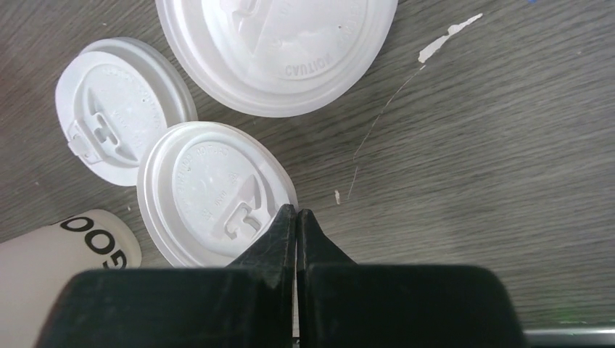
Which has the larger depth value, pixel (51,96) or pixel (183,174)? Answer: My answer is pixel (51,96).
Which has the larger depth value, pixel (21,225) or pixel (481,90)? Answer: My answer is pixel (21,225).
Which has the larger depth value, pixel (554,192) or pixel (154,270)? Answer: My answer is pixel (554,192).
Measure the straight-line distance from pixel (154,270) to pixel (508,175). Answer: Roughly 14.9 cm in a straight line.
